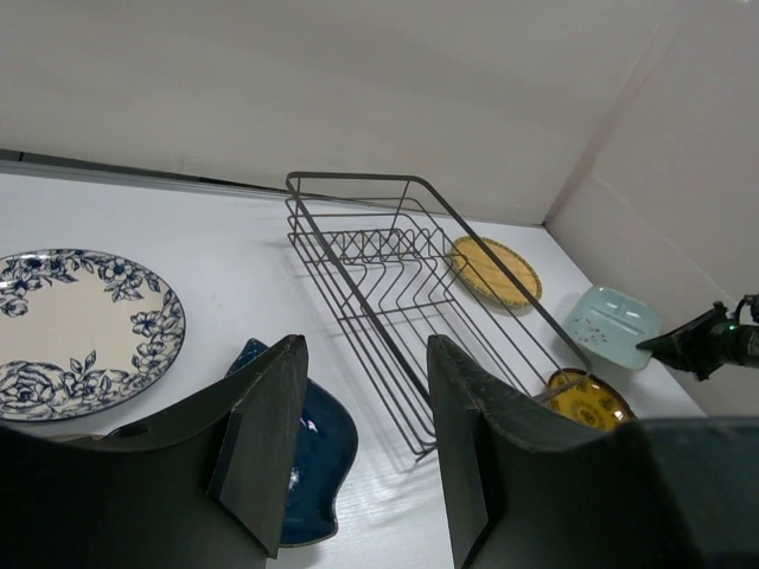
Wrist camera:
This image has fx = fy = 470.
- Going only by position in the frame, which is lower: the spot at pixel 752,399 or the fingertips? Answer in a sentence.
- The spot at pixel 752,399 is lower in the frame.
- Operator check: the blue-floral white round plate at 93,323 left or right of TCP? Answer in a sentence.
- It's left for the blue-floral white round plate at 93,323.
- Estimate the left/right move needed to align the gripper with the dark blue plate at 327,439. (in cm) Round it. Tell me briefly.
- Should be 5 cm to the left.
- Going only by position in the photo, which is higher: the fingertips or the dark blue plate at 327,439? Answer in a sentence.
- In the photo, the fingertips appear higher than the dark blue plate at 327,439.
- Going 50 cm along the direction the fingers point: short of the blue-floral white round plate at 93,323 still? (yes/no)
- No.
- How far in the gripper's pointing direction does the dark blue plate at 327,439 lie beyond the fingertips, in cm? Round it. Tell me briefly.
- Roughly 9 cm ahead of the tips.
